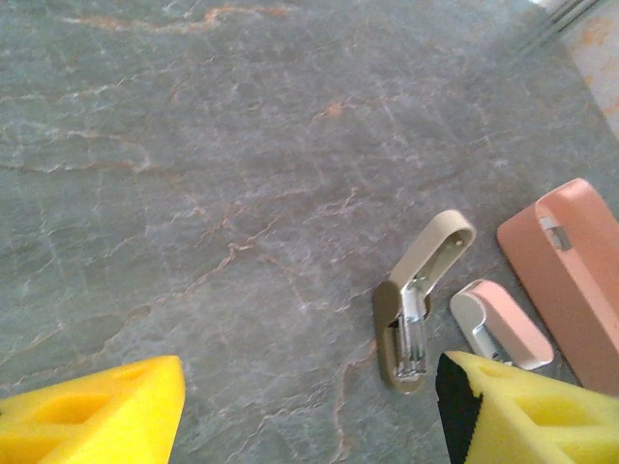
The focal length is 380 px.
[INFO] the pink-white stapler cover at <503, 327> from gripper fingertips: 20.5 cm
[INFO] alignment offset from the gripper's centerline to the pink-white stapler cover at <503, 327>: 12.8 cm to the right, then 9.3 cm down
